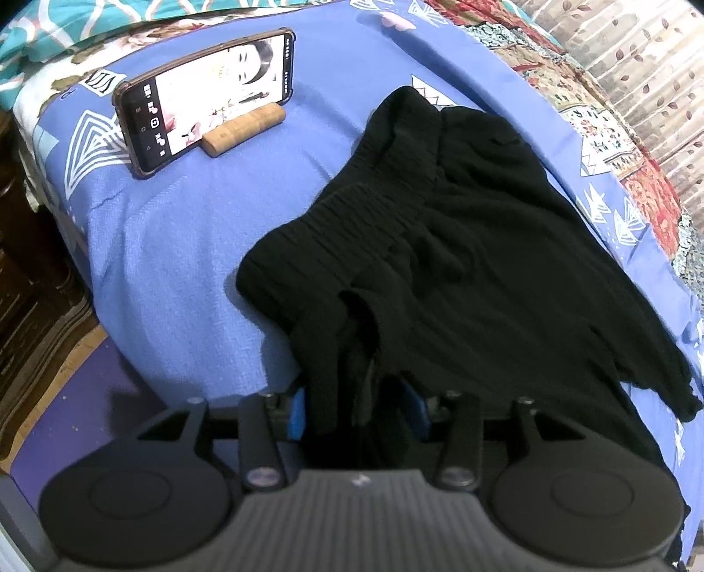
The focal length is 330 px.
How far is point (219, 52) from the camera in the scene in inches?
6.56

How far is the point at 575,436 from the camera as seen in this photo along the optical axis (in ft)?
0.225

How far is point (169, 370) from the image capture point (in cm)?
15.5

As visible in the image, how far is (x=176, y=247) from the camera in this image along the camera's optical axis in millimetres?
174

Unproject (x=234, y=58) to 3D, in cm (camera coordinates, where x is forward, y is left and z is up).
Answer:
(18.1, 9.4, 18.3)

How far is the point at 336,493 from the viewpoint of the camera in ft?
0.177

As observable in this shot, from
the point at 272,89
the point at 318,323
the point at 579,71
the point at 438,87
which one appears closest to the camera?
the point at 318,323

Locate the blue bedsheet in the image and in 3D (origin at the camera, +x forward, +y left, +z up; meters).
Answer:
[185,246], at (0.176, 0.106, 0.034)

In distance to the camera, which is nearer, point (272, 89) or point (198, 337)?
point (198, 337)

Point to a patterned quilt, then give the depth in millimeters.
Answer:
(616, 132), 539 millimeters

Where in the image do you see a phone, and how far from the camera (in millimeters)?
(206,101), 190 millimeters

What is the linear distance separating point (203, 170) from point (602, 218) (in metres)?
0.608

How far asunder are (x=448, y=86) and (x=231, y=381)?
1.737 feet

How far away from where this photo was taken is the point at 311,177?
23.4 centimetres

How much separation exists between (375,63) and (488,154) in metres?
0.240

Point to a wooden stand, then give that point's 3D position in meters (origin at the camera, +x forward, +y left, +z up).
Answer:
[243,129], at (0.225, 0.094, 0.139)

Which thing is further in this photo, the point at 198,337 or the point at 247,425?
the point at 198,337

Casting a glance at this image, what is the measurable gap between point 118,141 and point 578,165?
659 mm

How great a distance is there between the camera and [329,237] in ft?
0.577

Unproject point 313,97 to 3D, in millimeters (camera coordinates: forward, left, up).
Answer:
(267, 45, 196)

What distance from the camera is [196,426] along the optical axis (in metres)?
0.073
